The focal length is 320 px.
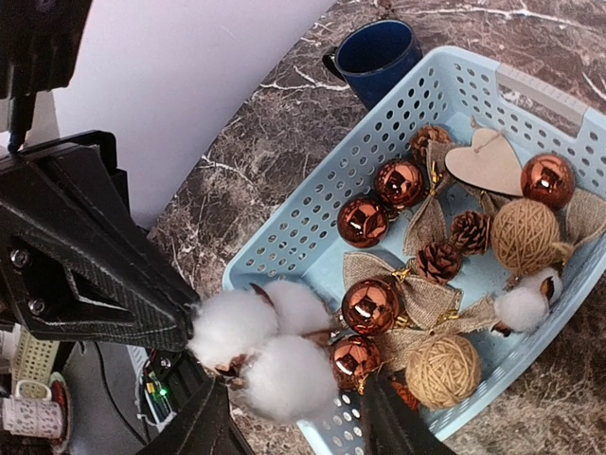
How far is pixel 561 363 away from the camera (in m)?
0.171

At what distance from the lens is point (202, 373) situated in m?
0.361

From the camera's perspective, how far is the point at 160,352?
0.402 metres

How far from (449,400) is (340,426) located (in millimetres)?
78

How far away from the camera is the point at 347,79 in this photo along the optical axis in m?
0.294

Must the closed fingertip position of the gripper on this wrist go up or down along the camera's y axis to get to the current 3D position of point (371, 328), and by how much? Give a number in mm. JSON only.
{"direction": "down", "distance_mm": 25}

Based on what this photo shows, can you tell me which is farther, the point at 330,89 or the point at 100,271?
the point at 330,89

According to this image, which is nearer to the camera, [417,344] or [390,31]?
[417,344]

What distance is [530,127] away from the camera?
214 millimetres

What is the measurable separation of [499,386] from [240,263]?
218 millimetres

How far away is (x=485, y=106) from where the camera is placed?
0.813ft

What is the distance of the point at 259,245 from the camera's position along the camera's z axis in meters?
0.277

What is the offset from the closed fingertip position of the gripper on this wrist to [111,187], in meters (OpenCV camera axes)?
(-0.061, -0.066, 0.002)

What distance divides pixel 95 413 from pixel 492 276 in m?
0.662

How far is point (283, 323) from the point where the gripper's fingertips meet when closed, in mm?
23

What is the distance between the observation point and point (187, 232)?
1.572ft

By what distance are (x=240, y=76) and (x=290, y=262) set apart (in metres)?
0.398

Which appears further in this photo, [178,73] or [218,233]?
[178,73]

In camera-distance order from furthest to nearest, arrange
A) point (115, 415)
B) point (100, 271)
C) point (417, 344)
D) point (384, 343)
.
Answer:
point (115, 415) > point (384, 343) > point (417, 344) > point (100, 271)

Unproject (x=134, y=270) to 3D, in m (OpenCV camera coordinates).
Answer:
(-0.043, 0.011, 0.079)

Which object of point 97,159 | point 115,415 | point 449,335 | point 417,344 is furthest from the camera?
point 115,415

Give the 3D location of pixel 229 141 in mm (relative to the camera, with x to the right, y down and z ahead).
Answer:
(-105, -140, 509)

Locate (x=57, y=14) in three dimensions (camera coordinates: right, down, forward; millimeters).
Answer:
(-74, -66, 67)

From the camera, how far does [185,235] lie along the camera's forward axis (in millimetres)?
482

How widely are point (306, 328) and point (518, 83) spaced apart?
0.235m

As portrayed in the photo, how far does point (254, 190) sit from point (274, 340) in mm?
356

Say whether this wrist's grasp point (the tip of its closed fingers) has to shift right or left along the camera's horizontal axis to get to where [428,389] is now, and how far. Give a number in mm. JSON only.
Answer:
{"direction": "right", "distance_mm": 87}
